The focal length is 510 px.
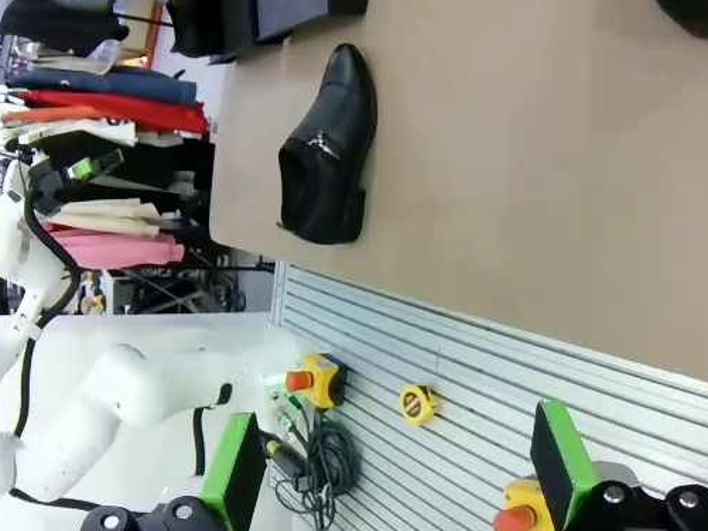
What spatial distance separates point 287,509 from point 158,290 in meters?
2.675

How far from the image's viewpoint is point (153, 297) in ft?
11.409

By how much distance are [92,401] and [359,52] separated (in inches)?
28.04

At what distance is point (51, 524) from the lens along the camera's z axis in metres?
1.482

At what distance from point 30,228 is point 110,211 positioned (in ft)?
3.445

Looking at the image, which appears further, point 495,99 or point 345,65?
point 345,65

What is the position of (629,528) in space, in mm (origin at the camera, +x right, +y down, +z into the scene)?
(55, 54, 84)

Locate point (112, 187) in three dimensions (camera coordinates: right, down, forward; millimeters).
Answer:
(-912, -295, 1781)

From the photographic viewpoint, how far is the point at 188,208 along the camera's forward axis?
6.451ft

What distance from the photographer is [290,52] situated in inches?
32.92

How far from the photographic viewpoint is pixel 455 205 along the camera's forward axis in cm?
53.7

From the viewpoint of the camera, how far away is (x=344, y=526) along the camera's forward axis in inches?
36.87

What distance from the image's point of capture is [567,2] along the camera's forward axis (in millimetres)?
416

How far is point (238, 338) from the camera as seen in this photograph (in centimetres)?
212.5

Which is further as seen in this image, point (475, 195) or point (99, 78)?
point (99, 78)

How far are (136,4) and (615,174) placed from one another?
19.991 feet

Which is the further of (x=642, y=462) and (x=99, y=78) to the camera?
(x=99, y=78)

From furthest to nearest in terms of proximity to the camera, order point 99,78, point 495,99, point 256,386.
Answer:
point 99,78 > point 256,386 > point 495,99

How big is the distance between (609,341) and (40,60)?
1.938 m

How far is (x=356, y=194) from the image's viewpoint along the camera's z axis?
2.135ft

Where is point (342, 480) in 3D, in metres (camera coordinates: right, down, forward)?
(-0.025, 0.395, 0.891)

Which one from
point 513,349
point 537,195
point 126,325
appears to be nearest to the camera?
point 537,195

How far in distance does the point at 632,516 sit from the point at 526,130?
0.431 metres
